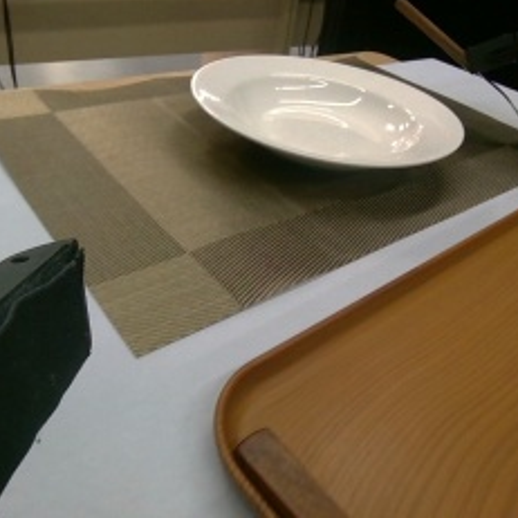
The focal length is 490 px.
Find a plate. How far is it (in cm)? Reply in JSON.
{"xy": [321, 108], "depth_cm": 44.2}
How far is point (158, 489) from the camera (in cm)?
16.4
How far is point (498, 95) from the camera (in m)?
0.591
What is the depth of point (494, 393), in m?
0.212
